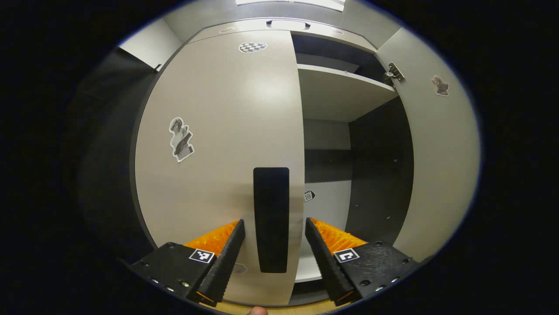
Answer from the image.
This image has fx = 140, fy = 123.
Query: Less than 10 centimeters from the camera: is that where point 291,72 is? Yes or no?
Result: No
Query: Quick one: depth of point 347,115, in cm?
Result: 34.8 centimeters
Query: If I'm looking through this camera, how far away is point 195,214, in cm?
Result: 12.5 centimeters
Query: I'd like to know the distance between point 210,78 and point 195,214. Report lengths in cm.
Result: 19.0 centimeters
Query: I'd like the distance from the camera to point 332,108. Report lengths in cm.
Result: 31.0 centimeters
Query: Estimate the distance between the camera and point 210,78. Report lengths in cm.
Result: 13.7 centimeters
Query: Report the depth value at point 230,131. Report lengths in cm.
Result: 13.4 centimeters
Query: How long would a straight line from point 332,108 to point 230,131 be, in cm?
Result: 27.9 centimeters
